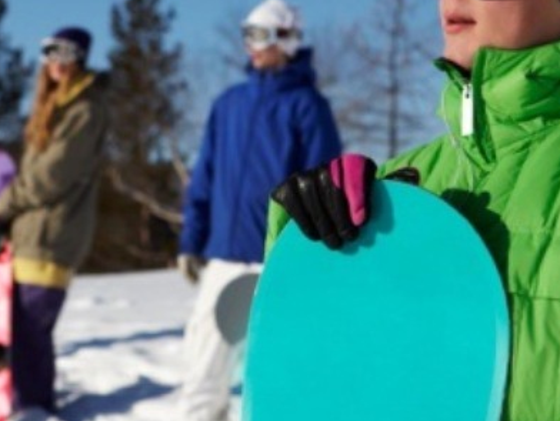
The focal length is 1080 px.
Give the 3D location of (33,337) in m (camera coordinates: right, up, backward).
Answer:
(-1.28, -0.66, -5.60)

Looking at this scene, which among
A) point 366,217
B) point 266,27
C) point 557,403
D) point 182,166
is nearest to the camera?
point 557,403

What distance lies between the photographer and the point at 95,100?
5.58m

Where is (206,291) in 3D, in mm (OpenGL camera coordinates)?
(-343, -378, -5037)

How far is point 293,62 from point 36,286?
1757 mm

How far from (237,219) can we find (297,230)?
3306 millimetres

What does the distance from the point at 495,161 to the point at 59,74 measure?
4249 mm

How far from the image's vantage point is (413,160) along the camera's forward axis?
179 centimetres

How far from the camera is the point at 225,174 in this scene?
16.7 ft

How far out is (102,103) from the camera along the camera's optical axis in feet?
18.4

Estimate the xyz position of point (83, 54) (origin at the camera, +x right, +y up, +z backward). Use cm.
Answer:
(-102, 80, -551)

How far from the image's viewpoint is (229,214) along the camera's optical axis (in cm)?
503

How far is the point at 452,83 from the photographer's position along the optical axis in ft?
5.33

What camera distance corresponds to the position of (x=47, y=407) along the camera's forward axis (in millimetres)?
5703

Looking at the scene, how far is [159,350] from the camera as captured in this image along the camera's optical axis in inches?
288

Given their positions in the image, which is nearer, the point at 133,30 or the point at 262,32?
the point at 262,32

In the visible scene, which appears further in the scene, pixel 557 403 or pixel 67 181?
pixel 67 181

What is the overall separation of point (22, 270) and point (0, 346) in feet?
1.31

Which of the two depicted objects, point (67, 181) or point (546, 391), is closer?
point (546, 391)

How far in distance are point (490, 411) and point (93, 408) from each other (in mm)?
4690

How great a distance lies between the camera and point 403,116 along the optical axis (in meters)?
26.4

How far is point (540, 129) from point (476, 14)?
0.19m

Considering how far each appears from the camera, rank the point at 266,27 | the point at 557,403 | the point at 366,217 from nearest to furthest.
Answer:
the point at 557,403 → the point at 366,217 → the point at 266,27
